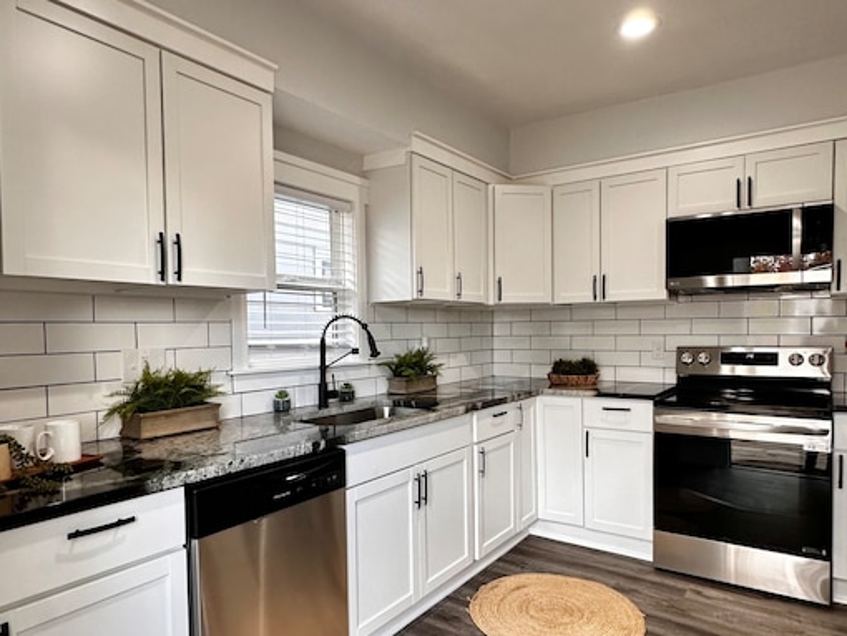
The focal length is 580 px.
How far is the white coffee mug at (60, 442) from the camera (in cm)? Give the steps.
Endpoints: (33, 442), (81, 442)
Physical span ≈ 14.4 cm
Span in the image = 81 − 33 = 48 px
Distance = focal length × physical span ÷ span in the image = 580 × 14.4 ÷ 48 = 174.0 cm
